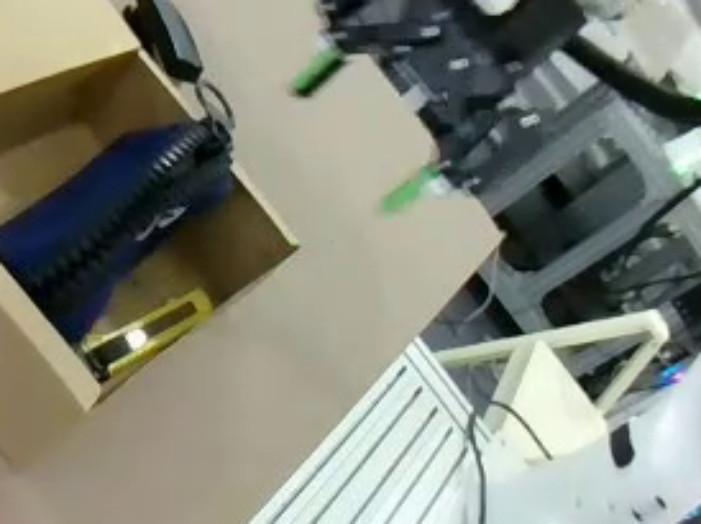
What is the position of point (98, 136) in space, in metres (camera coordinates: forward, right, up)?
(0.677, -0.187, 0.096)

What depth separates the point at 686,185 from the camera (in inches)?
90.41

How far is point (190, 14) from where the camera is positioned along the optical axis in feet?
2.825

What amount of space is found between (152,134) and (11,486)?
235 millimetres

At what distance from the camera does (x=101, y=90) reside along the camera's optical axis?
655mm

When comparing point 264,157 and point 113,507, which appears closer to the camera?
point 113,507

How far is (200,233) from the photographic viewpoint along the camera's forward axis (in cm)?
66.3

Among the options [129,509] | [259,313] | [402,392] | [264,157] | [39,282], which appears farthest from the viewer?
[402,392]

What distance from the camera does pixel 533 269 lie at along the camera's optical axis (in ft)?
9.024

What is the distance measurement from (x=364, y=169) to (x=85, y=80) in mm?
372

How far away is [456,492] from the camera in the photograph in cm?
99.7

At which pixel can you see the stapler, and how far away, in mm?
(170, 26), 749 mm

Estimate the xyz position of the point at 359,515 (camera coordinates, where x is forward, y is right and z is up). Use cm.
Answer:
(86.7, 1.3, -24.0)

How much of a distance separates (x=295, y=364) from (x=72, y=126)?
0.811ft

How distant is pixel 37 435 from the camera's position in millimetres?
474

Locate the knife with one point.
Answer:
(149, 333)

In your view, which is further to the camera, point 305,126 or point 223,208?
point 305,126

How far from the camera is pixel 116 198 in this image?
518 mm

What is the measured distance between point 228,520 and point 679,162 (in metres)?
2.104
